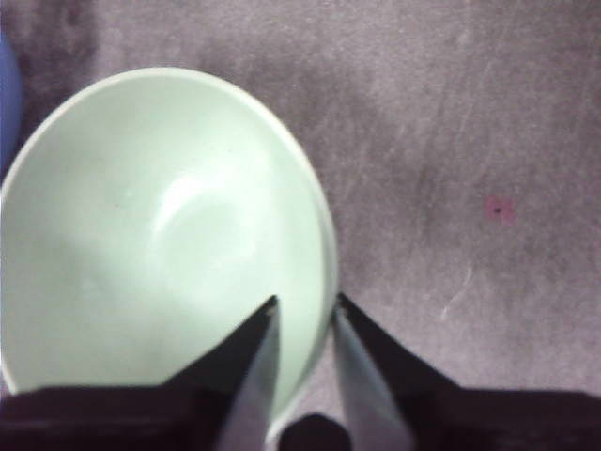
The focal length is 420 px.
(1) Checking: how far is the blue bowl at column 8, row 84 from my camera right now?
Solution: Approximately 189 millimeters
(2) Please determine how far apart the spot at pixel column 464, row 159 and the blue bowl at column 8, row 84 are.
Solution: Approximately 200 millimeters
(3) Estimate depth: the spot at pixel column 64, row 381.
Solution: Approximately 153 millimeters
